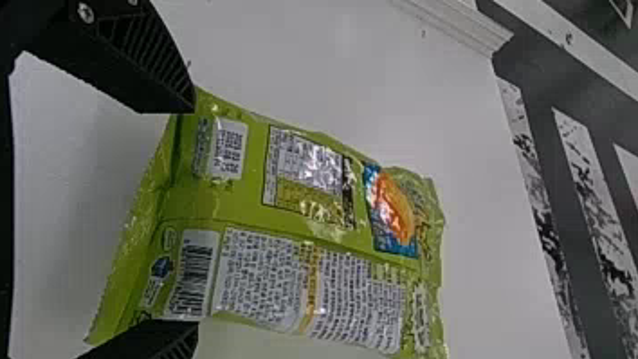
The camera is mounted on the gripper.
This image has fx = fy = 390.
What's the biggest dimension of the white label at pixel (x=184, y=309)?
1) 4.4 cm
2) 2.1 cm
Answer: 1
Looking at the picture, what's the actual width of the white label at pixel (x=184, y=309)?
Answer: 1.6 cm
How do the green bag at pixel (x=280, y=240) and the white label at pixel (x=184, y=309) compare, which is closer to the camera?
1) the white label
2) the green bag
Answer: 1
